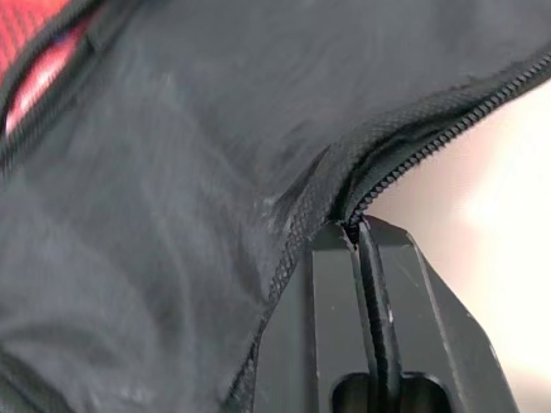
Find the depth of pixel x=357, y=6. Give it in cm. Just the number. 15.0
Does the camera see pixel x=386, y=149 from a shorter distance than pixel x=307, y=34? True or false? True.
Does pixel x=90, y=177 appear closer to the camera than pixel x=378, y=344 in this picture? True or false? False.
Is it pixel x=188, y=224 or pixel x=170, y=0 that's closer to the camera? pixel x=188, y=224
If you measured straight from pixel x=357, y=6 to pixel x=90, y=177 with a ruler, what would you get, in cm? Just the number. 9.9
